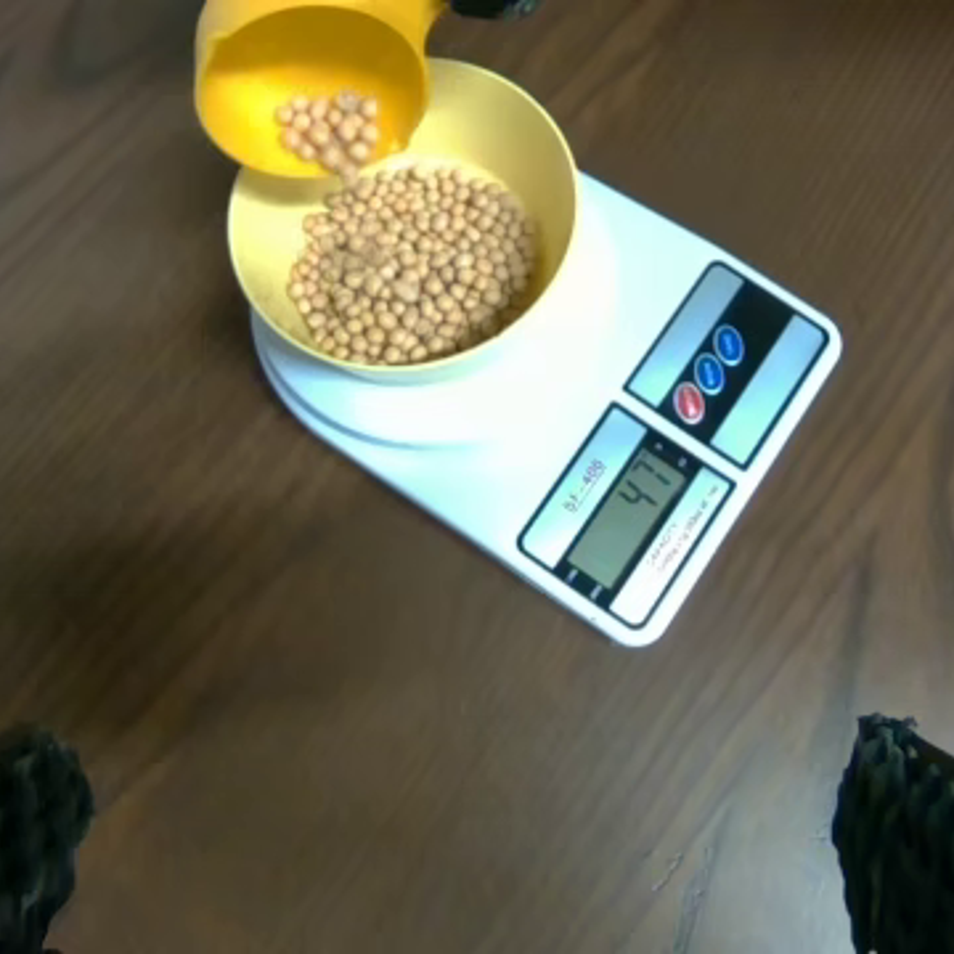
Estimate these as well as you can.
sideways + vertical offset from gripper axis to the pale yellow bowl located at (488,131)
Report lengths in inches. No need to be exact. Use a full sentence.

Move 0 inches right and 2 inches up to align with the pale yellow bowl located at (488,131).

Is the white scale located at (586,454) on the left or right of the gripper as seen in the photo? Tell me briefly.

Right, I think.

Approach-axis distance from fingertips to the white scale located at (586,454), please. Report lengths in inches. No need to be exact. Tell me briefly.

That'd be 9 inches.

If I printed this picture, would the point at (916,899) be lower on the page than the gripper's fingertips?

Yes.

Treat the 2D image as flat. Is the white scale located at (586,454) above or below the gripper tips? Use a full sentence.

In the 2D image, the white scale located at (586,454) is above the gripper tips.

